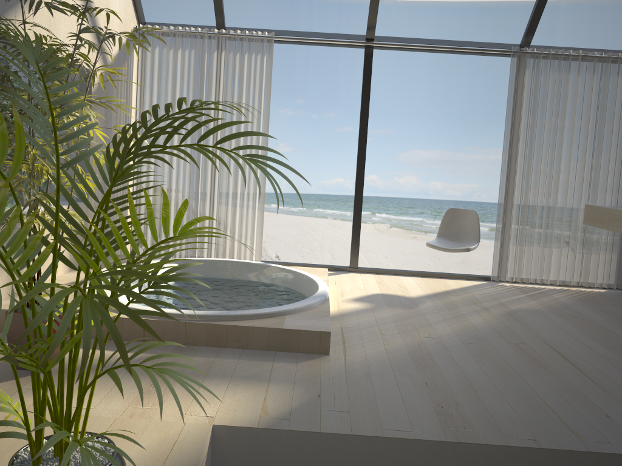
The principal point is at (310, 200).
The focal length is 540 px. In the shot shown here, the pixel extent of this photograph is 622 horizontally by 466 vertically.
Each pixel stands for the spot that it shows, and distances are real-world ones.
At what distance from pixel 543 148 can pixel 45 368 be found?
4.49m

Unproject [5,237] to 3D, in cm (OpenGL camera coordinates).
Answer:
(-65, -8, -114)

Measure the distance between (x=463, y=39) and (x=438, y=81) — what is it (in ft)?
4.15

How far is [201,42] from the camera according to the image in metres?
4.77

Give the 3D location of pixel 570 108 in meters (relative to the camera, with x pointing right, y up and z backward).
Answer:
(2.28, 0.81, -4.73)

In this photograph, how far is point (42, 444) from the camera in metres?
1.29

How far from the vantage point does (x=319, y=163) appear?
1513cm

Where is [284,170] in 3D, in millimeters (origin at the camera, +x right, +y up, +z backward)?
(-740, 857, -15052)

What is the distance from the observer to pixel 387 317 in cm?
356

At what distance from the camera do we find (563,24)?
1388 cm

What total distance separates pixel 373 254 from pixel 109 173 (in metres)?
14.3

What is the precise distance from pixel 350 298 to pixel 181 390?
6.32ft

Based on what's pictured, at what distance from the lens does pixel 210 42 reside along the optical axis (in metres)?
4.75

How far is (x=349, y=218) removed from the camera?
15.3 m

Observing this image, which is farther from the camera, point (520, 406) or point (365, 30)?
point (365, 30)

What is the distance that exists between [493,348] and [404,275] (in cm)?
190

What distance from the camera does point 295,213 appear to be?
15200 millimetres

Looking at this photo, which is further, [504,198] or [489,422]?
[504,198]

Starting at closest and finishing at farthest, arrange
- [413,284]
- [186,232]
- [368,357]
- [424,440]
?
[186,232]
[424,440]
[368,357]
[413,284]

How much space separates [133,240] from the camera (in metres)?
1.19

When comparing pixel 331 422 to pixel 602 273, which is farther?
pixel 602 273

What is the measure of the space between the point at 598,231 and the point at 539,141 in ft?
3.18

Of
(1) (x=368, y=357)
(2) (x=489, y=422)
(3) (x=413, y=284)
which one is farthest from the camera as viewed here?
(3) (x=413, y=284)
